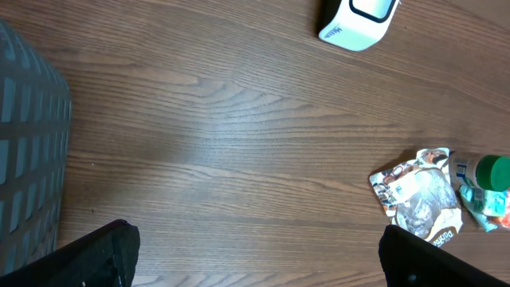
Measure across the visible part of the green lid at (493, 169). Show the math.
Actual span ≈ 6.1 cm
Opposite edges: (493, 155), (493, 190)
Span in pixels = 190 − 155 = 35 px
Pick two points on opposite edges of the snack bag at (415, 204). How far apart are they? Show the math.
Actual span ≈ 11.9 cm
Opposite edges: (390, 218), (451, 187)
Span in pixels = √((451 − 390)² + (218 − 187)²) = 68 px
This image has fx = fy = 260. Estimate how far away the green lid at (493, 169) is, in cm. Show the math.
Depth = focal length × actual span / span in pixels = 260 × 6.1 / 35 = 45.3 cm
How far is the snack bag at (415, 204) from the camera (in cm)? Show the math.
Depth = focal length × actual span / span in pixels = 260 × 11.9 / 68 = 45.5 cm
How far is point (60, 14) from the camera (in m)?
0.305
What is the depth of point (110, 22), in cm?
32.2
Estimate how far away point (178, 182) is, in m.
0.364
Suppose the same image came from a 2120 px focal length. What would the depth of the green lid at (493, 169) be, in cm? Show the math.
Depth = focal length × actual span / span in pixels = 2120 × 6.1 / 35 = 369.5 cm
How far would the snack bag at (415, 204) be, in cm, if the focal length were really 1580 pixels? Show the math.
Depth = focal length × actual span / span in pixels = 1580 × 11.9 / 68 = 276.5 cm
